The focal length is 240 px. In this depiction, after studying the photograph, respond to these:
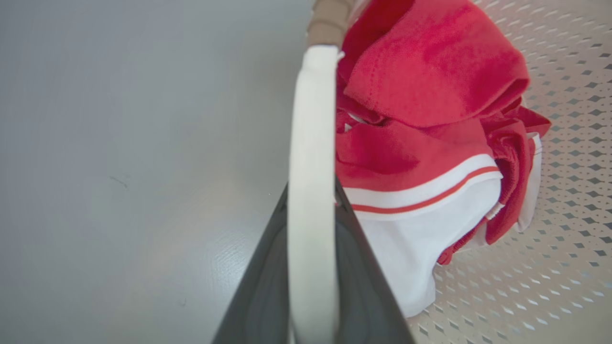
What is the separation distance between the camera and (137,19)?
199 mm

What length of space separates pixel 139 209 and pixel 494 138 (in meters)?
0.311

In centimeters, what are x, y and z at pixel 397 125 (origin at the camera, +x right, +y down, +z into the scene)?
(5.0, -2.1, 12.6)

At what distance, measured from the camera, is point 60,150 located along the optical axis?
0.204m

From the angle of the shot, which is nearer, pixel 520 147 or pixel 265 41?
pixel 520 147

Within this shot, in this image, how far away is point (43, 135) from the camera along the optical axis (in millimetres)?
200

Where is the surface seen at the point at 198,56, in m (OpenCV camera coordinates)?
(-0.097, -0.098, 0.211)

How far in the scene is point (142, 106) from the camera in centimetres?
20.9

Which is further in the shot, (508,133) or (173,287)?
(173,287)

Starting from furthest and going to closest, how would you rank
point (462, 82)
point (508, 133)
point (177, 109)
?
point (177, 109) → point (508, 133) → point (462, 82)

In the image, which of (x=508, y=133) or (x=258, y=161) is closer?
(x=508, y=133)

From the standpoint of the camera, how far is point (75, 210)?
8.35 inches

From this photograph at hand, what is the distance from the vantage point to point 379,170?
5.20 inches

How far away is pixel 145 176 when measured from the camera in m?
0.218

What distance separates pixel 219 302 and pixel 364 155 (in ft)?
0.734

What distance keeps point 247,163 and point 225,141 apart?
0.095ft

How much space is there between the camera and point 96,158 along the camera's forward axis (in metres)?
0.209

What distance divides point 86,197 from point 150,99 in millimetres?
111

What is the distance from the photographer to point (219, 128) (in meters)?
0.222

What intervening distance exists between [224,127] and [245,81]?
4.7cm

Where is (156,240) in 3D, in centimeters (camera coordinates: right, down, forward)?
(-14.7, 7.5, 22.7)

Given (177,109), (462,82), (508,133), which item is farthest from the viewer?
(177,109)

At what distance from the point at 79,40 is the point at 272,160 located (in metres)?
0.200
